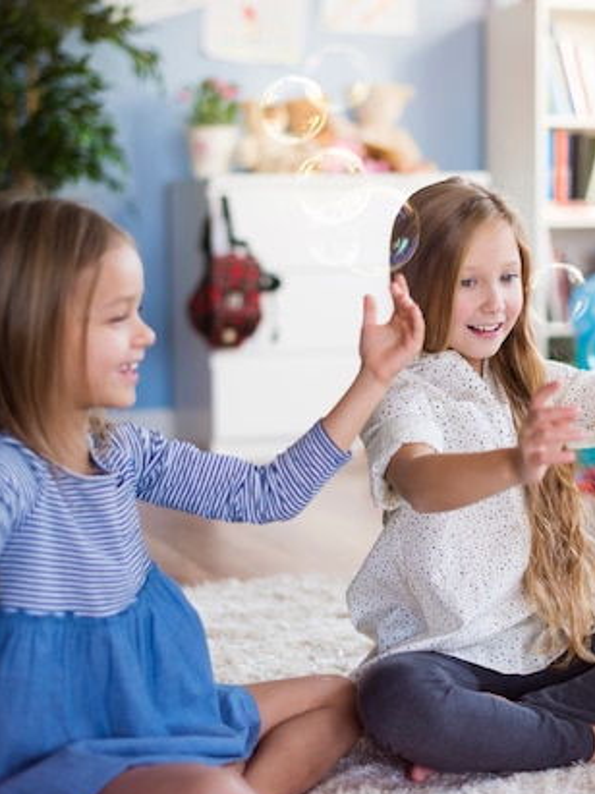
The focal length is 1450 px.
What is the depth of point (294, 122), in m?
4.176
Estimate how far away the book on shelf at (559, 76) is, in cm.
435.9
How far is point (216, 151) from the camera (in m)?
4.156
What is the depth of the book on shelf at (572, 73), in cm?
435.5
